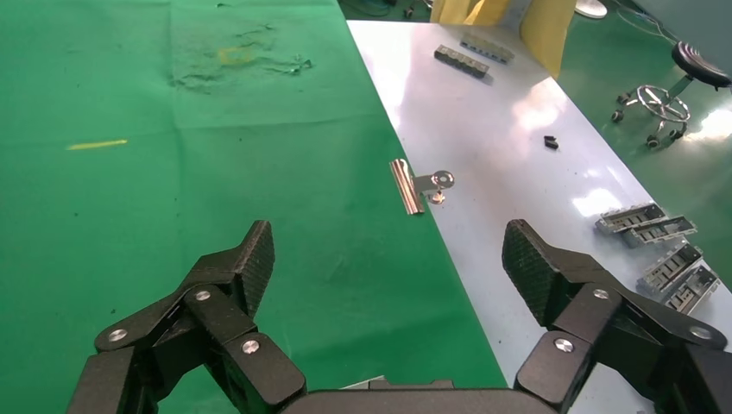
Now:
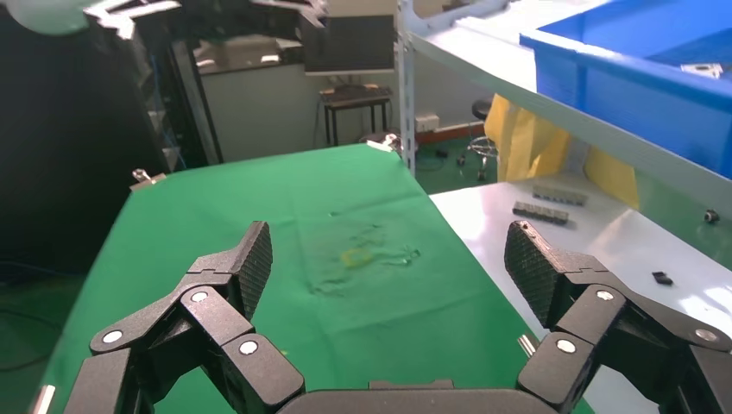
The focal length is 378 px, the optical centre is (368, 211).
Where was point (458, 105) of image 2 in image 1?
out of view
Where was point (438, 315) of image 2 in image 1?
[313, 129]
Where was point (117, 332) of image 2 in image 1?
on the gripper
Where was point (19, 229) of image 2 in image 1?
out of view
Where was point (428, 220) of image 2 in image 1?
[332, 33]
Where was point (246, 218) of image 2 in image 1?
out of view
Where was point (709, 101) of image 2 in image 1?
out of view
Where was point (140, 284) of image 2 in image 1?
out of view
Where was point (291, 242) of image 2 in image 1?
[157, 26]
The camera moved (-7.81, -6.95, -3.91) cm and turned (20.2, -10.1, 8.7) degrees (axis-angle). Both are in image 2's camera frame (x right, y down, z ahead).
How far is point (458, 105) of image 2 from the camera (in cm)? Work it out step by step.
In image 1: out of view, so can't triangulate
Estimated depth ≈ 270.2 cm
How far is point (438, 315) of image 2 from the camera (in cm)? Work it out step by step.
In image 1: (313, 129)
Lens distortion: small
Without the rotation = (313, 129) rotated by (-20.2, 10.1, -8.7) degrees = (379, 268)
Shift in x = 379 - 438 = -59 px
Pixels from centre = 379 - 368 = 11 px
Depth = (focal length × move right - pixels from centre × move ahead) / shift = (378 × (-7.81) - 11 × (-3.91)) / (-59) = (-2952.18 - (-43.01)) / (-59) = -2909.17 / (-59) = 49.3 cm
